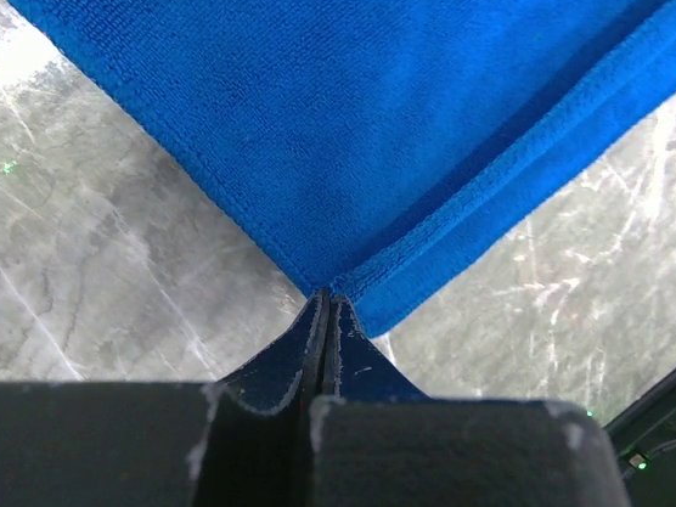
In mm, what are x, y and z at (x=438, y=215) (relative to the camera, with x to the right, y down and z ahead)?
(34, -13, 160)

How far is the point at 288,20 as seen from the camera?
12.5 centimetres

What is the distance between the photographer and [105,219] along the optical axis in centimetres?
13.7

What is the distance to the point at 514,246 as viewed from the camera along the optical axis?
19.0cm

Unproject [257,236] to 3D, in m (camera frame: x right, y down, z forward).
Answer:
(-0.025, -0.005, 0.149)

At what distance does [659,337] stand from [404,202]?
0.188m

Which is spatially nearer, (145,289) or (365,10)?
(365,10)

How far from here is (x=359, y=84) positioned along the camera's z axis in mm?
138

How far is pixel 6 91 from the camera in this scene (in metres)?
0.117

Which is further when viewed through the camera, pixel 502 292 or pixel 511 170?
pixel 502 292

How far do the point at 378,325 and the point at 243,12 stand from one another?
0.112 metres

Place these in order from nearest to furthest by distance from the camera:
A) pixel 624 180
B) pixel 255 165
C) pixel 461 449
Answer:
pixel 461 449, pixel 255 165, pixel 624 180

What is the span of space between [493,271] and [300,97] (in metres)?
0.106

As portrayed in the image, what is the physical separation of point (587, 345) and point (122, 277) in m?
0.214

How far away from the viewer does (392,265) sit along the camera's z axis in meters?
0.164

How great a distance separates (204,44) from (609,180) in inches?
6.40

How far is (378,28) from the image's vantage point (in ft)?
0.434

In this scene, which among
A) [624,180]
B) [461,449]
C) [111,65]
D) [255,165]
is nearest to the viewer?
[461,449]

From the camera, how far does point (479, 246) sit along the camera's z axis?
0.574 ft

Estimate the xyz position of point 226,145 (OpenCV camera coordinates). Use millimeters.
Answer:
(-32, -31, 136)

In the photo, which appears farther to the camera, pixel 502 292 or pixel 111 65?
pixel 502 292

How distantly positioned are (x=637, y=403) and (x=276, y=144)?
0.265m

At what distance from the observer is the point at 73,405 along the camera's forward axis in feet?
0.111
